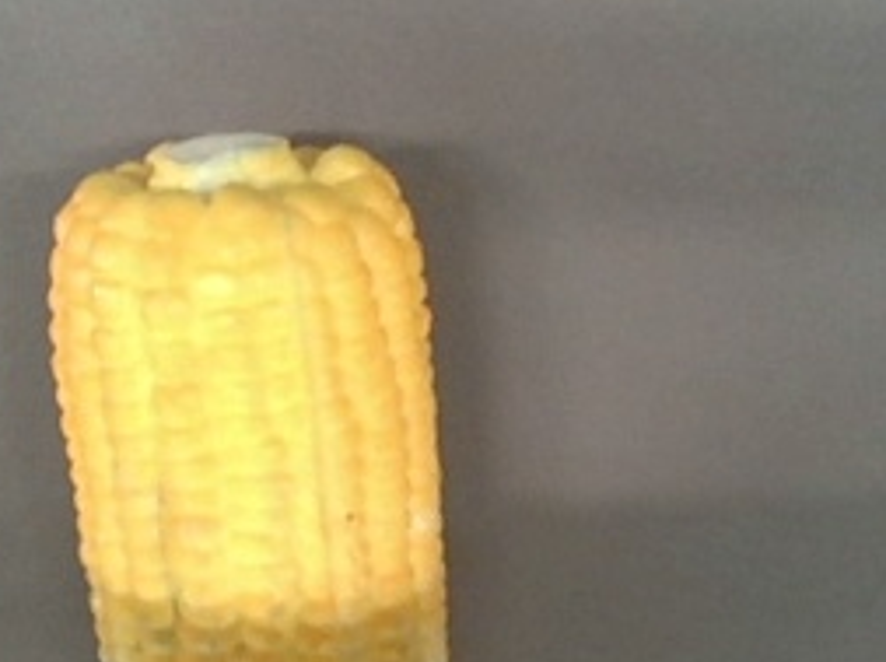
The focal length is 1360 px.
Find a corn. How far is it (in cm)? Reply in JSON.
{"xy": [243, 380], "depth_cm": 16.8}
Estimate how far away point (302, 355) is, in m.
0.169
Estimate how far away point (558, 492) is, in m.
0.216
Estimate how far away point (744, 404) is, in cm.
21.2
